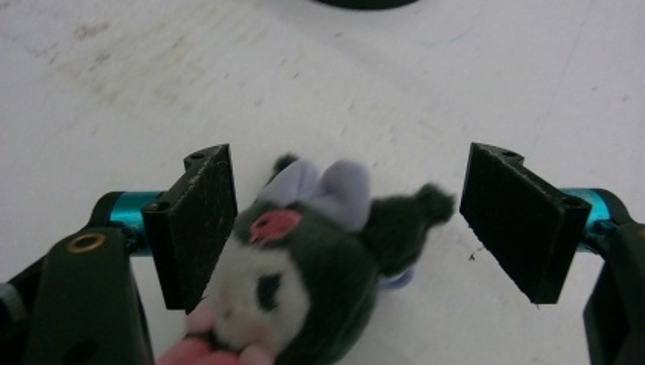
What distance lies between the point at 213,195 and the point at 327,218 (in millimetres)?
44

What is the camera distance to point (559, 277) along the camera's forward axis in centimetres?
7.9

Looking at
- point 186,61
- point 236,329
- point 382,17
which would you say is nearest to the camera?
point 236,329

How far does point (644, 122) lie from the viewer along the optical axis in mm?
208

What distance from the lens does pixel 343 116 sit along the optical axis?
199mm

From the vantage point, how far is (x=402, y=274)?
0.15 metres

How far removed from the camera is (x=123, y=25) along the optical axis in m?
0.23

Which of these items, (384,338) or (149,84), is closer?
(384,338)

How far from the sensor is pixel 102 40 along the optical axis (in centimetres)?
22.1

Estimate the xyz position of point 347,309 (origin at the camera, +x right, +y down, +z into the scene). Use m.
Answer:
(0.009, 0.046, 0.118)

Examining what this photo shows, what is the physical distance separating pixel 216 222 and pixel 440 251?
0.11m

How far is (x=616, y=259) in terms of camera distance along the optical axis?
0.219 feet

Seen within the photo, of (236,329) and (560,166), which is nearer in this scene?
(236,329)

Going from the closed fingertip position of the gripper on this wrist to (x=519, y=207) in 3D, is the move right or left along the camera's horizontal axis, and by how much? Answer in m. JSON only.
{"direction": "right", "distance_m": 0.043}

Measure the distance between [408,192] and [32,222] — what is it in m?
0.19

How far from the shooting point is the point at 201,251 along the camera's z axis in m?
0.09

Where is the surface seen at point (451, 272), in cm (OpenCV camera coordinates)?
(6.2, 4.4, 15.8)

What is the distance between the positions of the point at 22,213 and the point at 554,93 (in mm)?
315

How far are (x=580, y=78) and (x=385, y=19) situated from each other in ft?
0.46

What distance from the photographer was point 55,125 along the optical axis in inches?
7.40

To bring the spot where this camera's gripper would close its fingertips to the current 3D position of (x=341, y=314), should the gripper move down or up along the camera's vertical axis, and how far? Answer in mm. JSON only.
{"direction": "down", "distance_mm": 40}

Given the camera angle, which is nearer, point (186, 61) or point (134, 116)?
point (134, 116)

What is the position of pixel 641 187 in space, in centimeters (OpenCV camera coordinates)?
(18.0, 0.3, 18.6)

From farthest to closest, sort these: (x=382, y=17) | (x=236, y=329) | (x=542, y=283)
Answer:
(x=382, y=17) → (x=236, y=329) → (x=542, y=283)

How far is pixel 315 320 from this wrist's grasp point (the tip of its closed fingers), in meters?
0.04

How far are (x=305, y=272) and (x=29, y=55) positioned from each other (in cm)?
23.5

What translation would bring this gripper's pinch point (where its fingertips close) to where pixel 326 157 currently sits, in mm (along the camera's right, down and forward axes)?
(-6, -20, 73)
